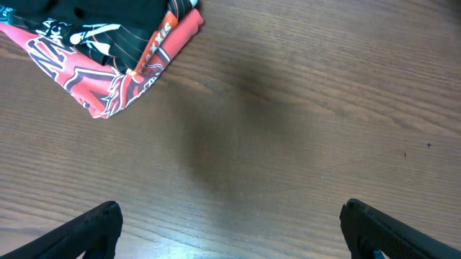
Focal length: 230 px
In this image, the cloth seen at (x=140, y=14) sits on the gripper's left.
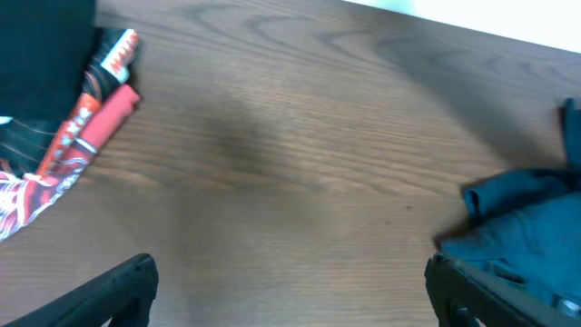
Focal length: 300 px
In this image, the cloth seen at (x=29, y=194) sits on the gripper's left.
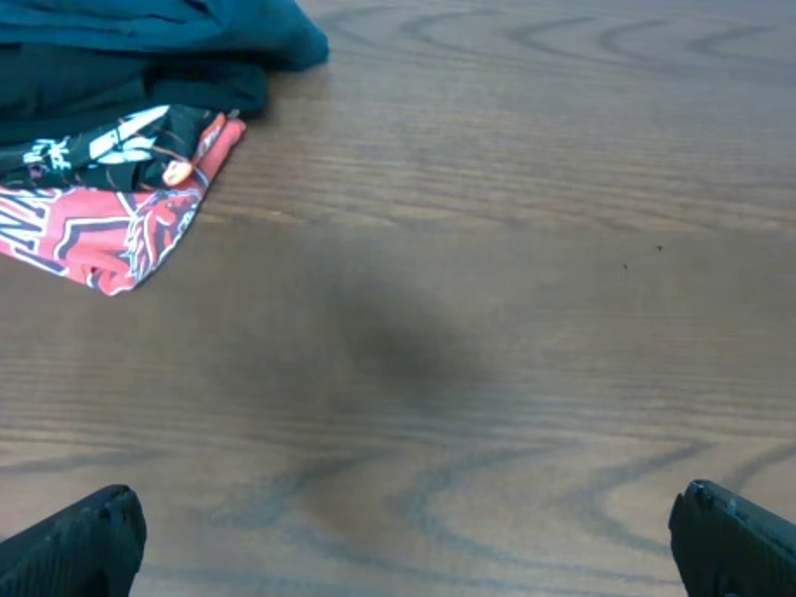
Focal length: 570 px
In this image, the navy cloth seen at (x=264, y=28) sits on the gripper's left.
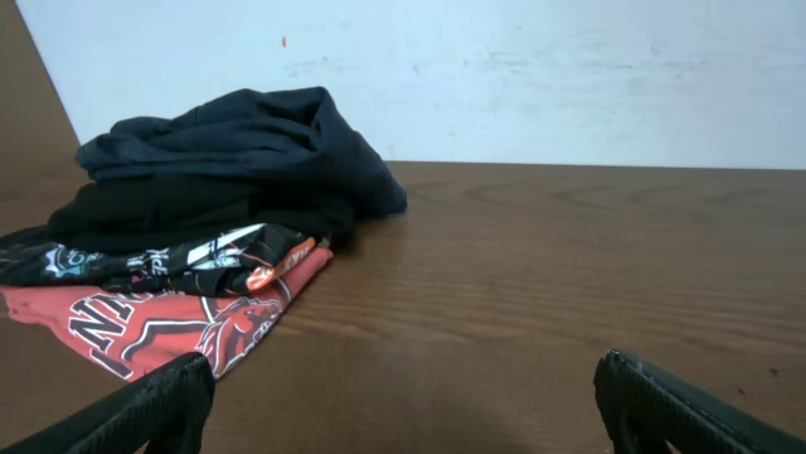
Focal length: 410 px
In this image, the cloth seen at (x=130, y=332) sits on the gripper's left.
